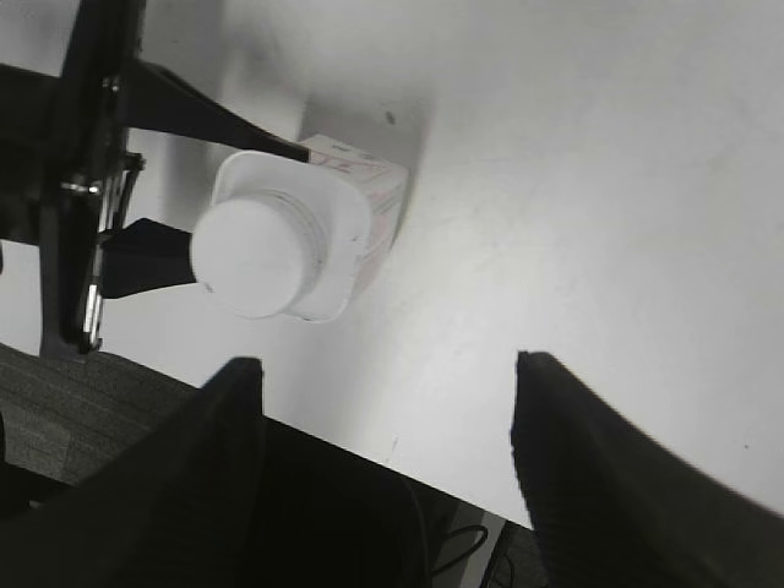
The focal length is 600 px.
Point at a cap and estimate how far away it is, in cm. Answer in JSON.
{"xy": [260, 250], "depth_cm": 18.6}
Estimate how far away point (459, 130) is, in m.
0.287
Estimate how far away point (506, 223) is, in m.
0.293
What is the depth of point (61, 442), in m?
1.304
